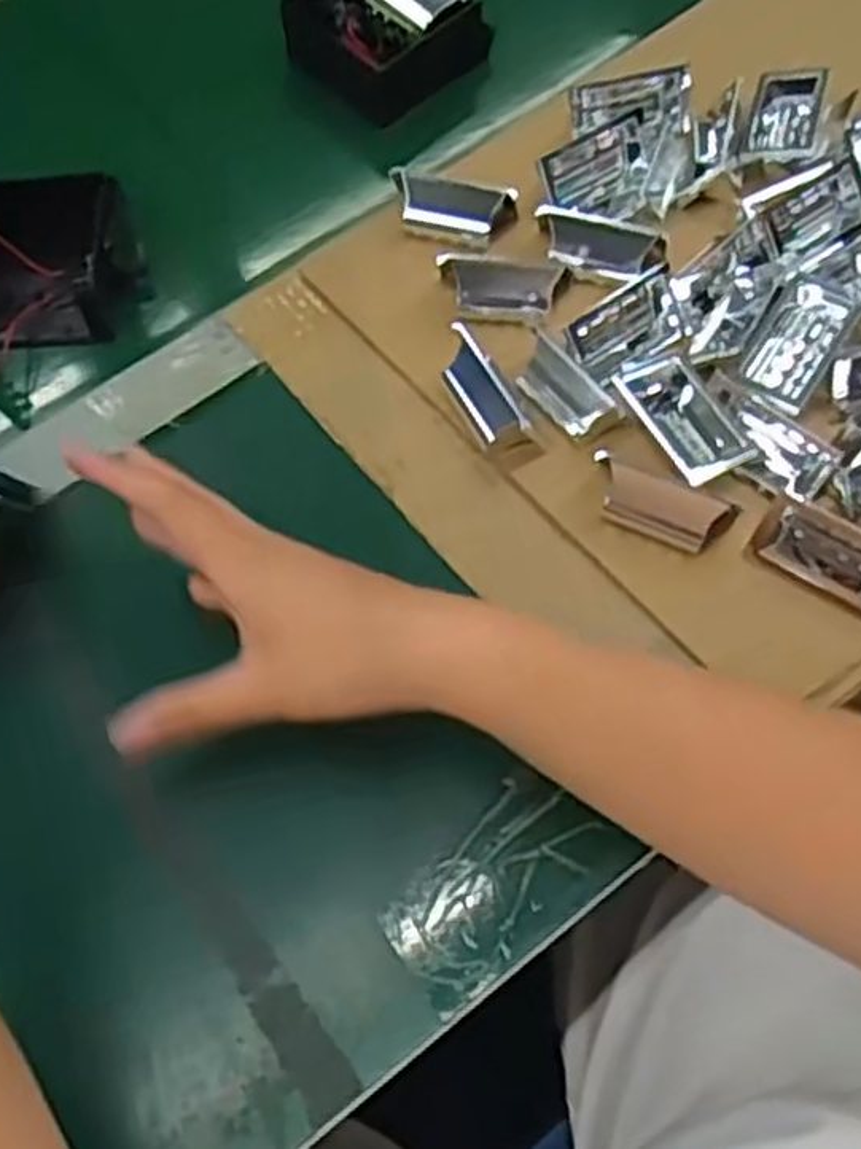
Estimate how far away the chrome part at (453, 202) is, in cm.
54.9
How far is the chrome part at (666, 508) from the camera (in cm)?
47.0
